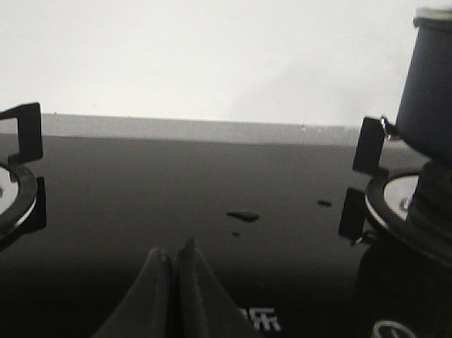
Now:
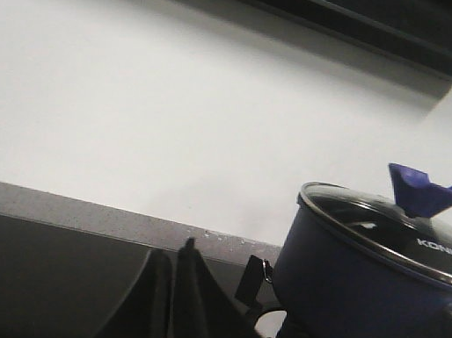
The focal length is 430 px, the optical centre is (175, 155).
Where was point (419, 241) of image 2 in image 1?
out of view
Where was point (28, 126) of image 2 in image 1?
[94, 51]
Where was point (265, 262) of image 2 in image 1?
[383, 119]
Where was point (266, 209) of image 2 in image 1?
[367, 87]
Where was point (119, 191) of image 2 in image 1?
[200, 101]
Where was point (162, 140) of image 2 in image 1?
[234, 35]
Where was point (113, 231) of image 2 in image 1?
[202, 137]
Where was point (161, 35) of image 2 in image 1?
out of view
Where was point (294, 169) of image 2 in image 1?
[392, 32]
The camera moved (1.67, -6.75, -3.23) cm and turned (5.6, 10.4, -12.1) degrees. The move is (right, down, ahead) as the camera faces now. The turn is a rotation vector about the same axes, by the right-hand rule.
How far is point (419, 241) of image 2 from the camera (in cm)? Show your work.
In image 1: out of view, so can't triangulate
Estimated depth ≈ 29.4 cm
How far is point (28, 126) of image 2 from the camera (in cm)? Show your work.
In image 1: (94, 51)
Lens distortion: small
Corrected for the turn = (94, 51) rotated by (-5.6, -10.4, 12.1) degrees = (33, 67)
Shift in y = 67 - 126 = -59 px
Pixels from centre = 67 - 155 = -88 px
Depth = (focal length * move down - pixels from centre * move ahead) / shift = (430 * (-6.75) - (-88) * (-3.23)) / (-59) = (-2902.5 - 284.24) / (-59) = -3186.74 / (-59) = 54.0 cm
